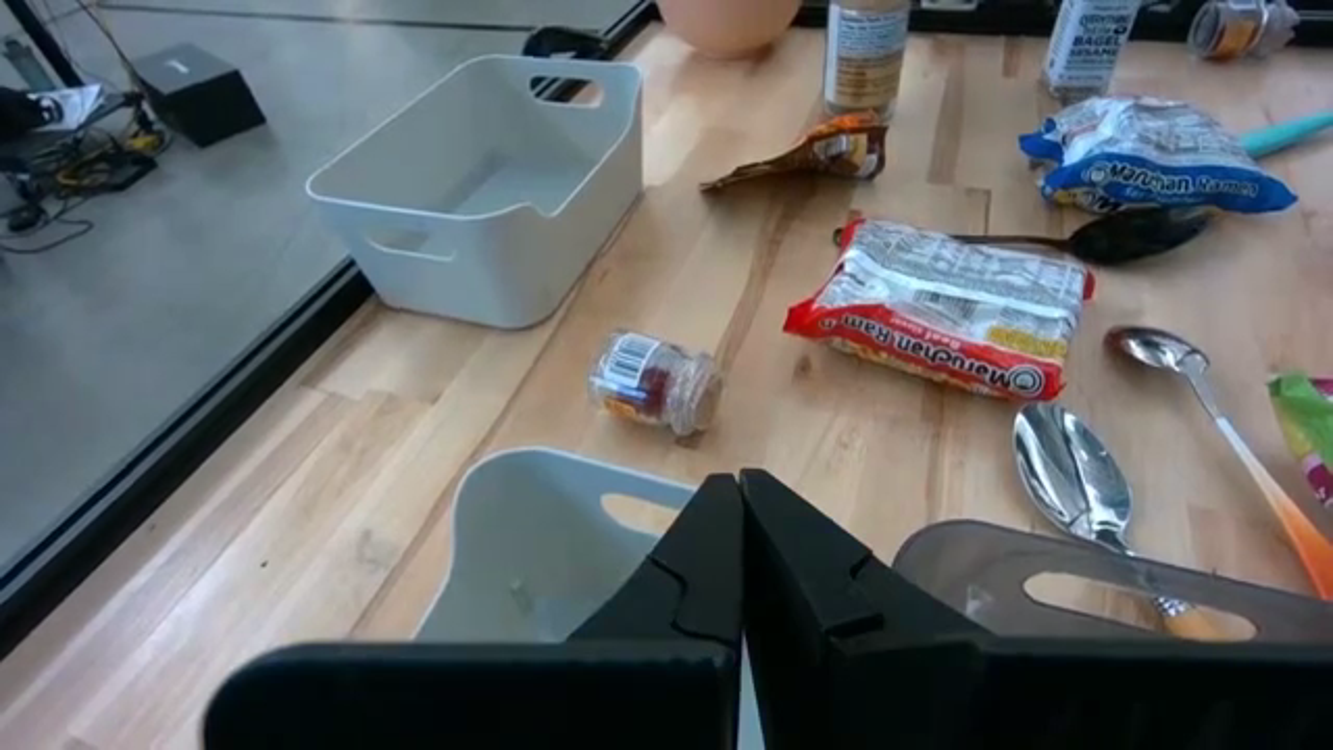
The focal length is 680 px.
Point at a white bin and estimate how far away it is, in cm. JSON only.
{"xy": [490, 188], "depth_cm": 49.8}
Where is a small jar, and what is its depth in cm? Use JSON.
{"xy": [657, 384], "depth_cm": 31.1}
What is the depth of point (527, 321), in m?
0.392
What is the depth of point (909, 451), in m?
0.313
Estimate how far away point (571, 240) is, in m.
0.397
